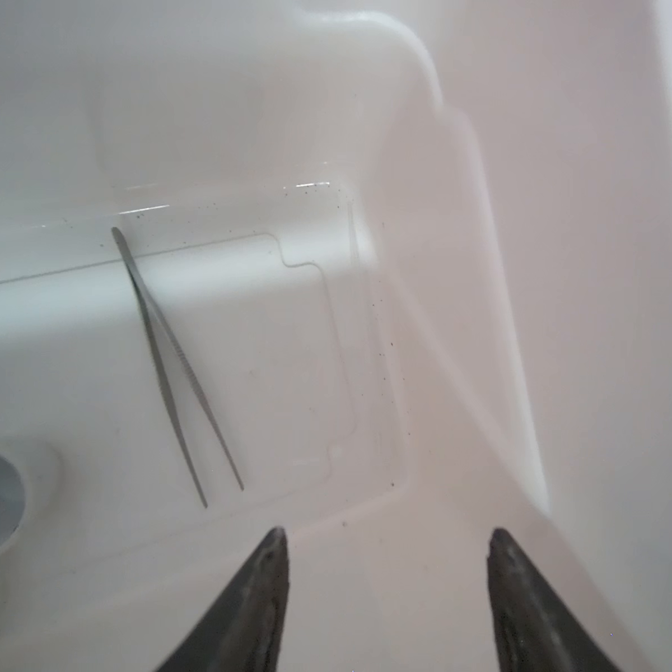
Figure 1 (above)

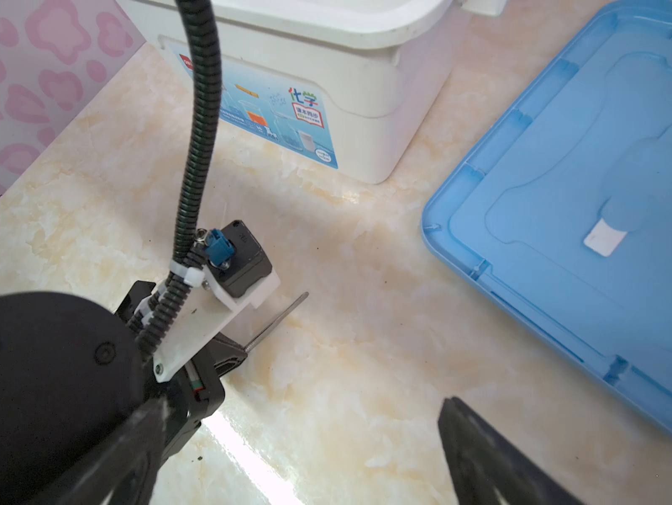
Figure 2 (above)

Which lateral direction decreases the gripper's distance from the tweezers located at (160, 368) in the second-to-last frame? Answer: left
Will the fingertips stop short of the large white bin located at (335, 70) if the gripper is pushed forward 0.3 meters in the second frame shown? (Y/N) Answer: N
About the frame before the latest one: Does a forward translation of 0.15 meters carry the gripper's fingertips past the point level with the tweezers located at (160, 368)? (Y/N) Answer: Y
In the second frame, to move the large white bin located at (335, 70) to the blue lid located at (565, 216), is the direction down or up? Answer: down
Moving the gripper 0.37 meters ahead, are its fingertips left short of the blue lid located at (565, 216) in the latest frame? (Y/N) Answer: N
